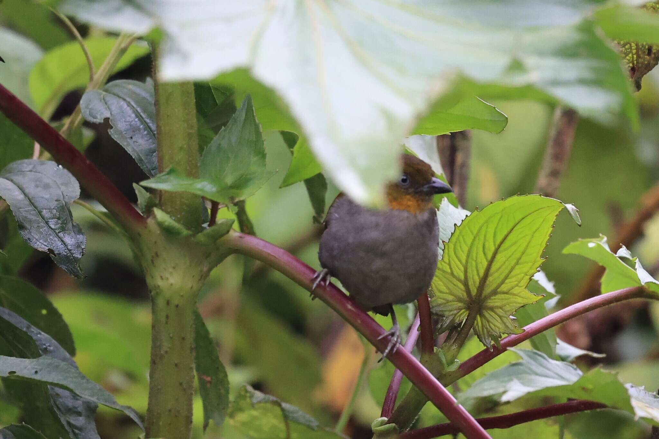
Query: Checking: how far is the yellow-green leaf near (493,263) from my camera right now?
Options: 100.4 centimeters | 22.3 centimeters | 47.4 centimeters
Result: 47.4 centimeters
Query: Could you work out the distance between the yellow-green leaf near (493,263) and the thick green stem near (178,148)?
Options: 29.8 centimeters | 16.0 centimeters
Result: 16.0 centimeters
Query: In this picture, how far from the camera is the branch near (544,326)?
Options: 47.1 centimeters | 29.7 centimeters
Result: 47.1 centimeters
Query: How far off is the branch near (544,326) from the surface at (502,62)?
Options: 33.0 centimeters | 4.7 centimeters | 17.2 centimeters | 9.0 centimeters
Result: 17.2 centimeters
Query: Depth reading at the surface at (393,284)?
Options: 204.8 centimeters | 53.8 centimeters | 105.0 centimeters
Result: 53.8 centimeters
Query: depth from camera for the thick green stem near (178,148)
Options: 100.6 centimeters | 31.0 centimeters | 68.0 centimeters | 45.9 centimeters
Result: 45.9 centimeters
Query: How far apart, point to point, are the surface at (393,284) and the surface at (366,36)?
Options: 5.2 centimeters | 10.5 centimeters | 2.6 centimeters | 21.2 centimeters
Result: 21.2 centimeters
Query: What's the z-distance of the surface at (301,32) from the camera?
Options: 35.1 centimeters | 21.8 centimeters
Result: 35.1 centimeters
